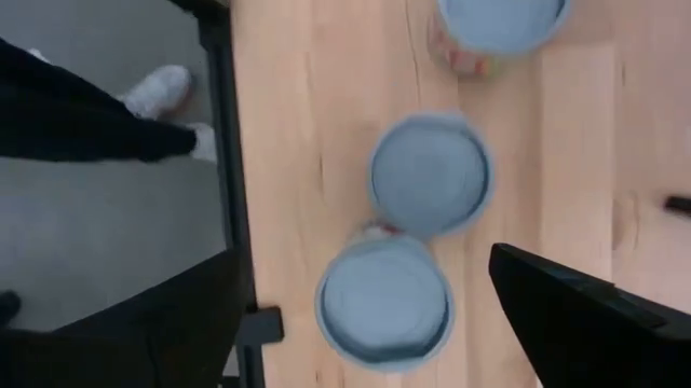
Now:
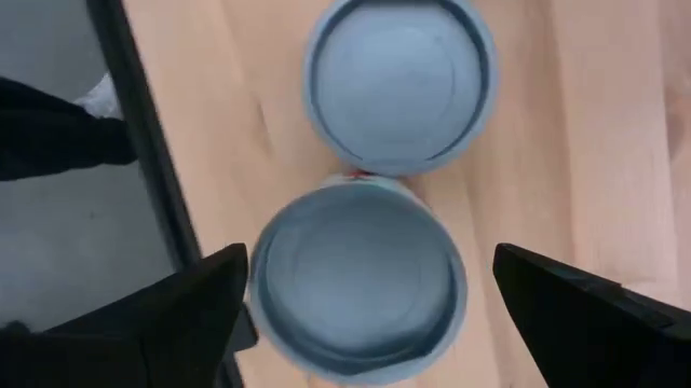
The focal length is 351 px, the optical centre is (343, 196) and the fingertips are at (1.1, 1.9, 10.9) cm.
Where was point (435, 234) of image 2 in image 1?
[439, 280]
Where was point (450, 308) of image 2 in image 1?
[441, 331]
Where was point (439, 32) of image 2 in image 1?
[459, 147]
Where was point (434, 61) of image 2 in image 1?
[453, 164]
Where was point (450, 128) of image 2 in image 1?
[459, 209]
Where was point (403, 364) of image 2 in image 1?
[409, 358]
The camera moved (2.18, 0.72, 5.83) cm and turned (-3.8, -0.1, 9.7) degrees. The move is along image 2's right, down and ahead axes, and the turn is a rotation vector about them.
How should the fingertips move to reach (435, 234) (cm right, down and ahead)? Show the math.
Match in image 1: (439, 280)
Lens distortion: small, but there's too little parallax to triangulate reliably
Estimated depth ≈ 9.7 cm
Right of the camera = (x - centre x) × depth / focal length = (435 - 343) × 9.7 / 351 = 2.5 cm
Down from the camera = (y - centre y) × depth / focal length = (234 - 196) × 9.7 / 351 = 1.1 cm
Offset = (right, down, depth) - fingertips = (2.5, 1.1, 9.7) - (1.1, 1.9, 10.9) = (1.4, -0.8, -1.2) cm
Is that point where the fingertips would close? maybe
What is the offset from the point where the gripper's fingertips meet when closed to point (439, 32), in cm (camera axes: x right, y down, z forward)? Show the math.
Match in image 1: (459, 147)
Lens distortion: small
Corrected for the turn = (459, 147) rotated by (3.8, 0.1, -9.7) degrees = (449, 104)
Parallax in y = 104 - 32 = 72 px
Pixels from centre = 104 - 196 = -92 px
Depth = (focal length × move down - pixels from centre × move ahead) / parallax = (351 × 0.72 - (-92) × 5.83) / 72 = (252.72 - (-536.36)) / 72 = 789.08 / 72 = 11.0 cm
Right of the camera = (x - centre x) × depth / focal length = (439 - 343) × 11.0 / 351 = 3.0 cm
Down from the camera = (y - centre y) × depth / focal length = (32 - 196) × 11.0 / 351 = -5.1 cm
Offset = (right, down, depth) - fingertips = (3.0, -5.1, 11.0) - (1.1, 1.9, 10.9) = (1.9, -7.0, 0.1) cm
Is that point where the fingertips would close? no
